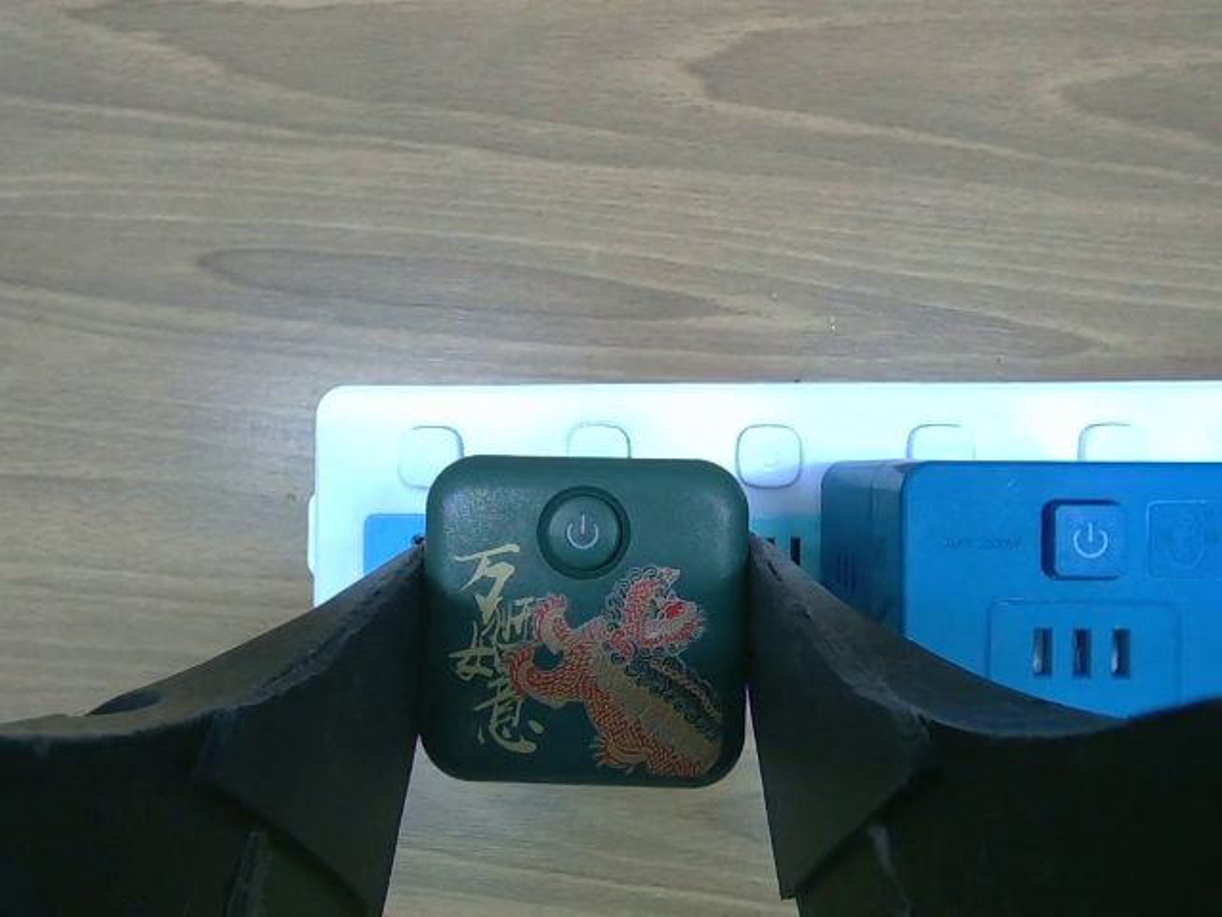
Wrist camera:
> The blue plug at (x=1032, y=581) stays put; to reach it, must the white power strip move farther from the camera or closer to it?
closer
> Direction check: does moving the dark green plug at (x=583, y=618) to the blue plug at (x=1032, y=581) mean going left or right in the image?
right
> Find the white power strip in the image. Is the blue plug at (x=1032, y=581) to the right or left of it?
right
